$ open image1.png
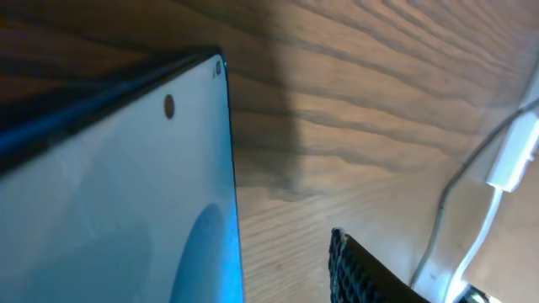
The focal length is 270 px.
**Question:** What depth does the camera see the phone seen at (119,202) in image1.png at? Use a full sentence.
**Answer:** Along the camera's viewing axis, the phone seen at (119,202) in image1.png is 2.5 inches out.

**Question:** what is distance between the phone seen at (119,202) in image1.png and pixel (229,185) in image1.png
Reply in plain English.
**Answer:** Straight-line distance, the phone seen at (119,202) in image1.png to pixel (229,185) in image1.png: 1.4 inches.

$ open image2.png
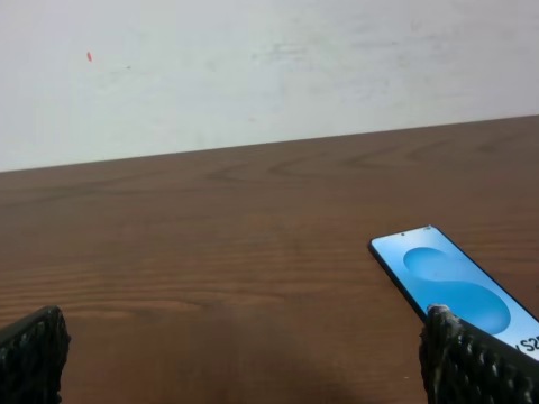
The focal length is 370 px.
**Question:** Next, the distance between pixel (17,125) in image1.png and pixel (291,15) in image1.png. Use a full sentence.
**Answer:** The straight-line distance between pixel (17,125) in image1.png and pixel (291,15) in image1.png is 3.0 inches.

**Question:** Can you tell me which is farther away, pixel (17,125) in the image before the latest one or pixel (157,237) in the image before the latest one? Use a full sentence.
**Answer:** Given pixel (17,125) in the image before the latest one and pixel (157,237) in the image before the latest one, the farther one from the lens is pixel (157,237) in the image before the latest one.

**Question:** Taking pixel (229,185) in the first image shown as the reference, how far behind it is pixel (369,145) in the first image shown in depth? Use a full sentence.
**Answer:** The front-to-back separation from pixel (229,185) in the first image shown back to pixel (369,145) in the first image shown is 2.0 inches.

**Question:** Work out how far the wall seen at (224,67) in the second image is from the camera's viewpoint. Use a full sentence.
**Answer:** The wall seen at (224,67) in the second image sits 21.6 inches from the camera.

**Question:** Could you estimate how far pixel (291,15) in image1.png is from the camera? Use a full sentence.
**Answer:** Pixel (291,15) in image1.png appears at a camera distance of 3.4 inches.

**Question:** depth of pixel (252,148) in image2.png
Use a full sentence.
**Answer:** The range from the camera to pixel (252,148) in image2.png is 23.7 inches.

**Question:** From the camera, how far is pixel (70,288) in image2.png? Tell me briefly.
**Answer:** The depth at pixel (70,288) in image2.png is 13.7 inches.

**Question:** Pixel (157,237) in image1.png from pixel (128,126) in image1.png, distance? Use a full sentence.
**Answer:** The direct distance between pixel (157,237) in image1.png and pixel (128,126) in image1.png works out to 1.2 inches.

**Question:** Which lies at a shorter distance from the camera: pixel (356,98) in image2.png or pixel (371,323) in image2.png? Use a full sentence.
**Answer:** Weighing pixel (356,98) in image2.png against pixel (371,323) in image2.png for camera distance, the nearer is pixel (371,323) in image2.png.

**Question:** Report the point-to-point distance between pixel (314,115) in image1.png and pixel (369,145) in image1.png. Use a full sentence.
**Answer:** distance from pixel (314,115) in image1.png to pixel (369,145) in image1.png is roughly 2.0 inches

